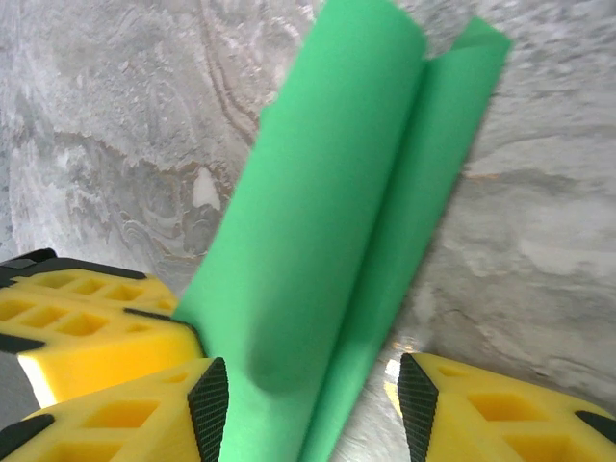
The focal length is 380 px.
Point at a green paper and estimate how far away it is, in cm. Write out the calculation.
Position in the image: (266, 298)
Opposite edges: (229, 206), (363, 250)
Span in pixels = √((363 - 229)² + (250 - 206)²) = 141 px
True span ≈ 3.4 cm
Distance from the camera = focal length · true span / span in pixels = 380 · 3.4 / 141 = 9.2 cm
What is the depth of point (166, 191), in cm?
18.4
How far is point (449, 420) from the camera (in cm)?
6.3
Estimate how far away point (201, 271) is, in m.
0.100
